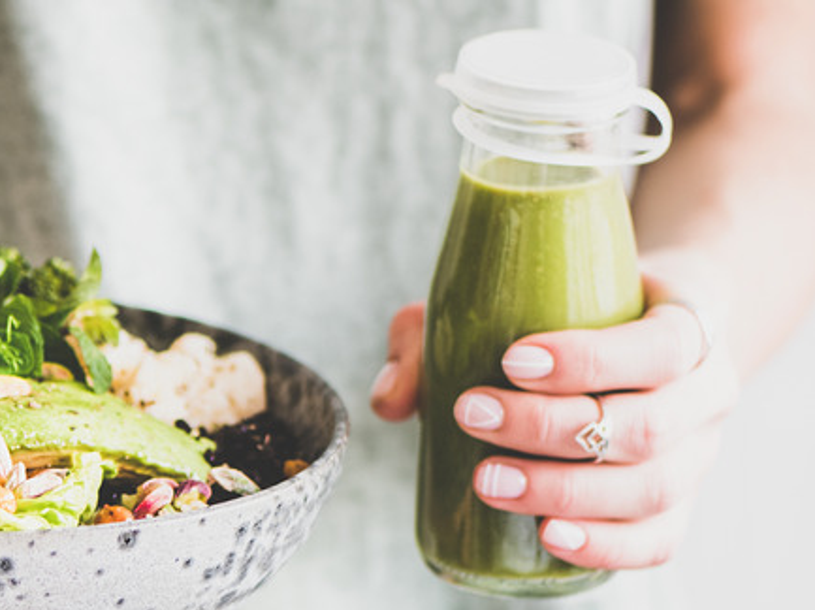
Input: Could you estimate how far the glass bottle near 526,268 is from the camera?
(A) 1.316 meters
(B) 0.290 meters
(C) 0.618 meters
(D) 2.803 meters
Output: (C) 0.618 meters
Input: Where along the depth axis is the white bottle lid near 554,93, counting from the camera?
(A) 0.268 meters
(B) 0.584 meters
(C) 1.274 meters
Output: (B) 0.584 meters
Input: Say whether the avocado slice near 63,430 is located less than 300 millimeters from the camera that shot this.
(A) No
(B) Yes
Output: (A) No
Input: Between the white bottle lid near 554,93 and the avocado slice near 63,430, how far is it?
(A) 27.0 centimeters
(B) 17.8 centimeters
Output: (B) 17.8 centimeters
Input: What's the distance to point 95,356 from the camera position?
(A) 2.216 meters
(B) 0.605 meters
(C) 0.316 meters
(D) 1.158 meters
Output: (B) 0.605 meters
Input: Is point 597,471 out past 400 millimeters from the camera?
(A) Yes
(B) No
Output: (A) Yes
